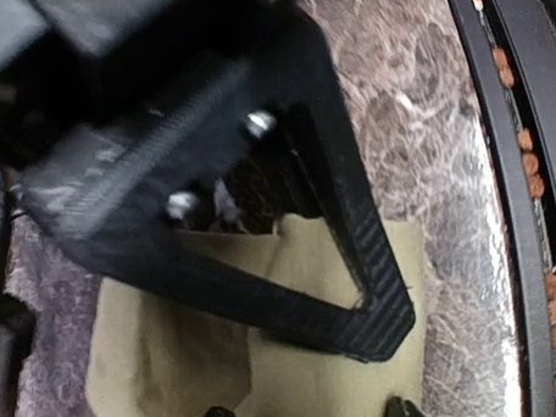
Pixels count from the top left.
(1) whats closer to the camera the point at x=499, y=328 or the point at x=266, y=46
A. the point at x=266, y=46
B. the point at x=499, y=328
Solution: A.
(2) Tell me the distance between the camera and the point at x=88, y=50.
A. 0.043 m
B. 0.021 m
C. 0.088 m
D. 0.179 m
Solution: A.
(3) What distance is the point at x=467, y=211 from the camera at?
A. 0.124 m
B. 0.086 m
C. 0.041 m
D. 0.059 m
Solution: A.
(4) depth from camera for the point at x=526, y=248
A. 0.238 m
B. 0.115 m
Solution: B.
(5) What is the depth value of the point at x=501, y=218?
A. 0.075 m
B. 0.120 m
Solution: B.
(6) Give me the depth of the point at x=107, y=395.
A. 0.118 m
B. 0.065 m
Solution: A.
